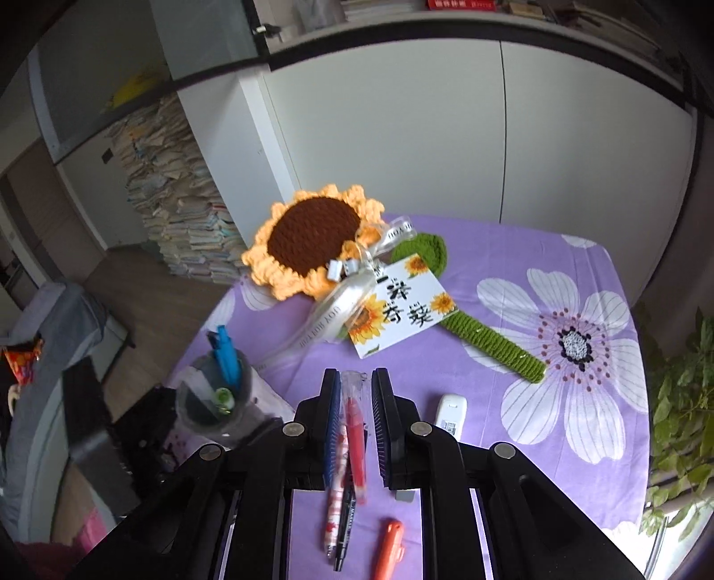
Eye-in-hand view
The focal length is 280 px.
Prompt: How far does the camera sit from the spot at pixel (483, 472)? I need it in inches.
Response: 2.5 in

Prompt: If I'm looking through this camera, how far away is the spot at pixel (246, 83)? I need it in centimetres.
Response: 43.9 cm

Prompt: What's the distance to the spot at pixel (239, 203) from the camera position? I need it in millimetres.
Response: 730 mm

